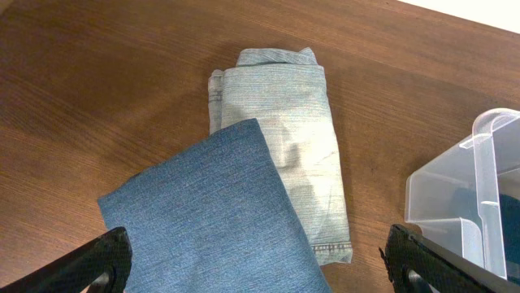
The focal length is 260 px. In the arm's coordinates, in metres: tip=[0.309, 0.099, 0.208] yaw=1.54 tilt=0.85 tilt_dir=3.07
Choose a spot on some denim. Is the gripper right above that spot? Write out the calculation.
Denim: at (203, 210)
Where the gripper would land: (251, 249)
Error right in the picture ~ -0.042 m
Error up in the picture ~ 0.032 m
Picture right, in the arm's axes = (cos(yaw), sin(yaw)) = (cos(1.54), sin(1.54)) = (0.031, 1.000)
Picture up, in the arm's axes = (-sin(yaw), cos(yaw)) = (-1.000, 0.031)
Move = error right * picture right + error up * picture up = -0.042 * (0.031, 1.000) + 0.032 * (-1.000, 0.031) = (-0.033, -0.041) m
New position = tip + move = (0.309, 0.099) + (-0.033, -0.041) = (0.276, 0.058) m
Distance to move = sqrt((-0.033)**2 + (-0.041)**2) = 0.053 m
Lined up (within 0.02 m)? 0.053 >= 0.02, so no
